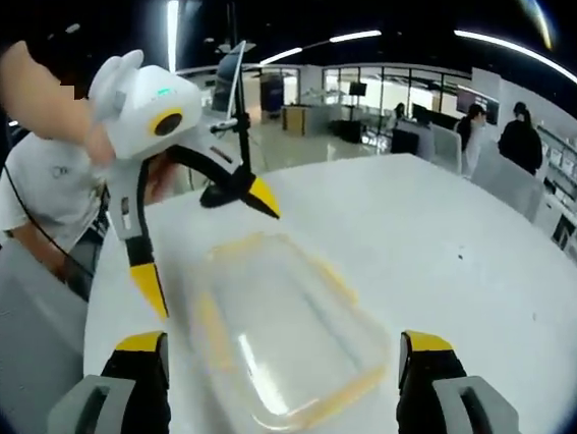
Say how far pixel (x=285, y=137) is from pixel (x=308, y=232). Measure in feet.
14.6 feet
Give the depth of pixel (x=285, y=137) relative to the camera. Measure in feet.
14.6 feet
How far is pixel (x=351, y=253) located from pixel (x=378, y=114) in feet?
16.8 feet
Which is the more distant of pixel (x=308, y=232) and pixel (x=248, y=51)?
pixel (x=248, y=51)
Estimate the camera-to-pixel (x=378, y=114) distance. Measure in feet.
14.2 feet
